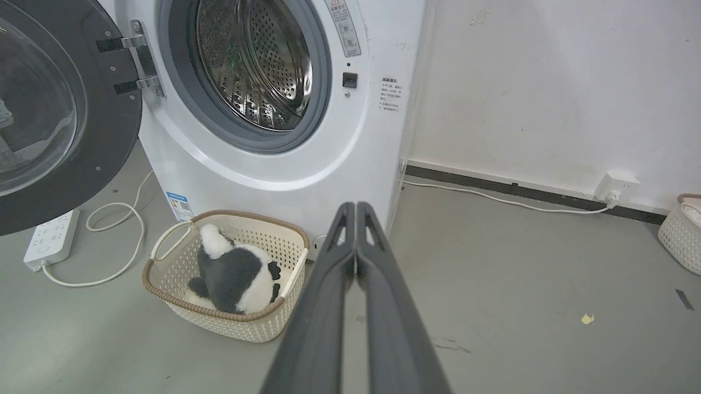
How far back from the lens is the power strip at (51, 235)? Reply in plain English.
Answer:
728 mm from the camera.
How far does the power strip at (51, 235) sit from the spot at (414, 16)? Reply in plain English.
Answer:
I get 1068 mm.
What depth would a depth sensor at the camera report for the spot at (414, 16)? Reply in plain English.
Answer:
Somewhere near 328 mm.
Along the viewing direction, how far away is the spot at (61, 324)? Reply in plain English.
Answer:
The spot at (61, 324) sits about 562 mm away.
